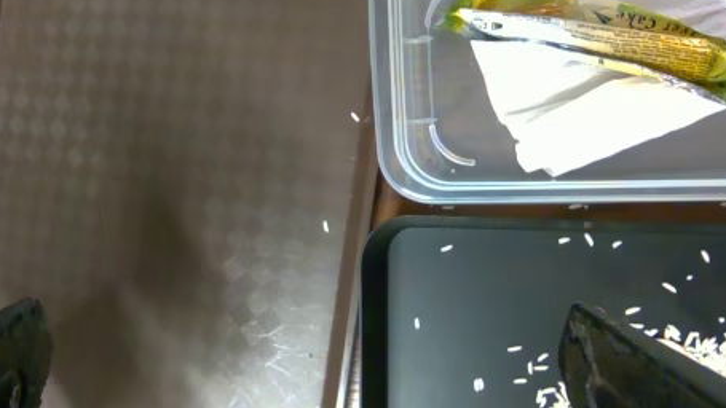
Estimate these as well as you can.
Tell me whether the black tray at (489,294) sits left of the fingers.
no
Tell me the along-axis distance from the gripper's tips to the black tray at (489,294). No need to be exact.
Around 149 mm forward.
